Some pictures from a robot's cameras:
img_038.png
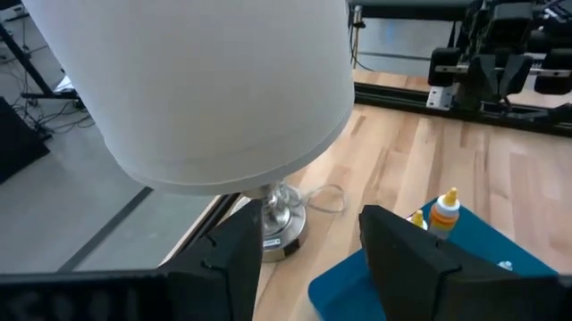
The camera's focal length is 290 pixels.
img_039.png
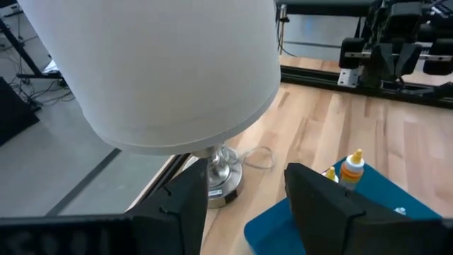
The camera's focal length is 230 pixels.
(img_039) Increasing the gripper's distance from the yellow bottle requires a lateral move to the left.
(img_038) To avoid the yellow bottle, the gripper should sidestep left.
